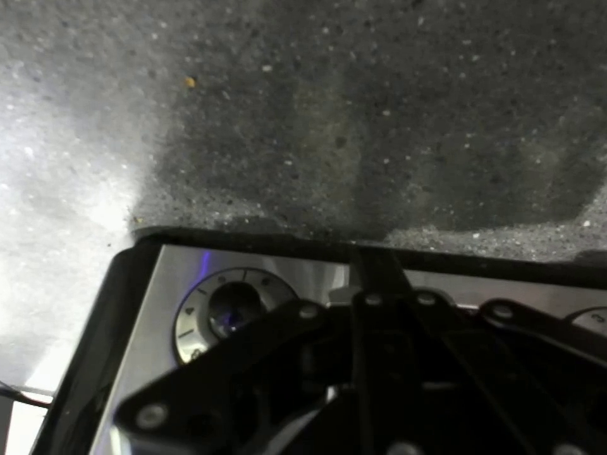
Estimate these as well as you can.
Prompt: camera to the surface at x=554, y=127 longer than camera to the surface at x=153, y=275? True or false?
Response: False

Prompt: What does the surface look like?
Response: It is a grey, speckled surface that looks like polished concrete or stone.

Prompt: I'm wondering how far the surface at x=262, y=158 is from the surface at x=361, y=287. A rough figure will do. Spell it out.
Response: Six centimetres

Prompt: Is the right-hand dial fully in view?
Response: No, it is cut off by the right edge of the photo.

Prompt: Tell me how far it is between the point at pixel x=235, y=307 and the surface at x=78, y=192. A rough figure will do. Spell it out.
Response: Nine centimetres

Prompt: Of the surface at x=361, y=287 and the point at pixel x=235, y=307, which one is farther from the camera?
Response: The point at pixel x=235, y=307

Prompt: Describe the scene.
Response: The camera looks down at a silver and black appliance with marked dials, next to a speckled grey surface. Black gripper parts cover much of the lower part of the view. Bright light reflects off the surface on the left.

